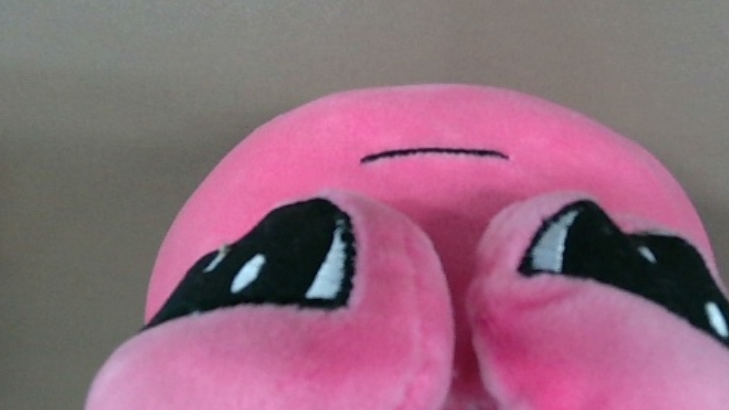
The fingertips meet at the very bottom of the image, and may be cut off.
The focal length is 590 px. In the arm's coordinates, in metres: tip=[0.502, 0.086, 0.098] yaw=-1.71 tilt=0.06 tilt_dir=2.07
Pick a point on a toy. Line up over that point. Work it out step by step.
Toy: pixel (441, 319)
Where the gripper would land: (411, 399)
Error right in the picture ~ 0.011 m
Error up in the picture ~ 0.037 m
Picture right, in the arm's axes = (cos(yaw), sin(yaw)) = (cos(-1.71), sin(-1.71)) = (-0.139, -0.990)
Picture up, in the arm's axes = (-sin(yaw), cos(yaw)) = (0.990, -0.139)
Move = error right * picture right + error up * picture up = 0.011 * (-0.139, -0.990) + 0.037 * (0.990, -0.139) = (0.035, -0.016) m
New position = tip + move = (0.502, 0.086) + (0.035, -0.016) = (0.537, 0.070) m
Distance to move = sqrt(0.035**2 + (-0.016)**2) = 0.038 m
Already lined up (within 0.02 m)? 0.038 >= 0.02, so no
